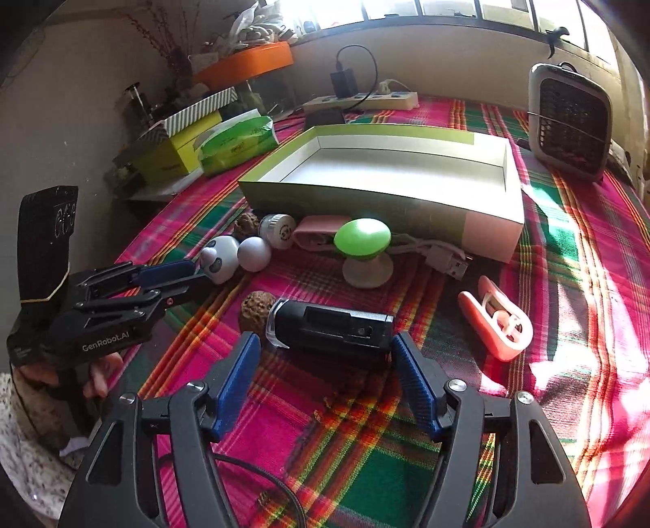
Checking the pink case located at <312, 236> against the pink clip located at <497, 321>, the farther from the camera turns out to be the pink case.
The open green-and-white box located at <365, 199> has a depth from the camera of 164 millimetres.
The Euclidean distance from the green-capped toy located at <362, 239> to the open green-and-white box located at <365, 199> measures 40 millimetres.
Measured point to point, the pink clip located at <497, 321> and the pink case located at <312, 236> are 133 millimetres apart.
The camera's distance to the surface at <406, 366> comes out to 95 millimetres.
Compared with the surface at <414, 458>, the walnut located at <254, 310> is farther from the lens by 54 millimetres.
